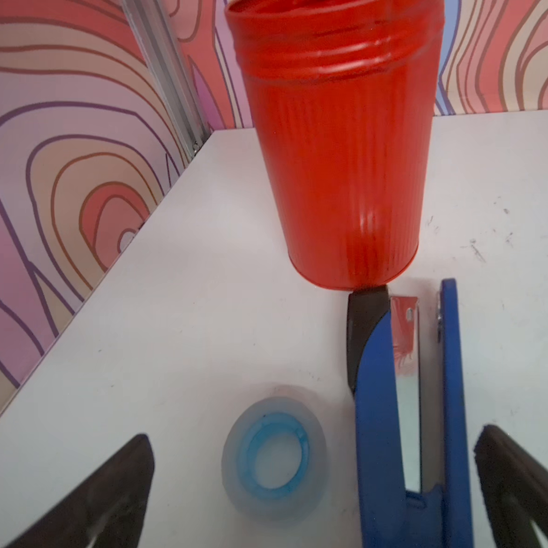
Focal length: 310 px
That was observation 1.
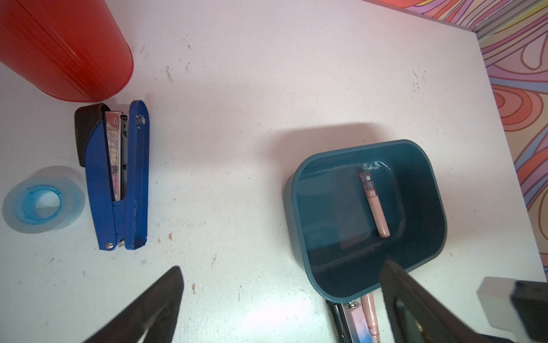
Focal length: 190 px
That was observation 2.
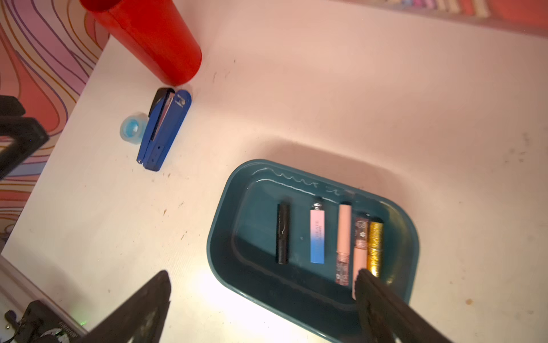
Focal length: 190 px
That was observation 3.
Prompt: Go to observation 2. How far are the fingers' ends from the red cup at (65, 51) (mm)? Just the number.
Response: 241

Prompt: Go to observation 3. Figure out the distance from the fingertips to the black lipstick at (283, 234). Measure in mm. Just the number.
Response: 211

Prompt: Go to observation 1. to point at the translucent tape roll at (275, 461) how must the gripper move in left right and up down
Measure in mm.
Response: 14 to the left, then 64 down

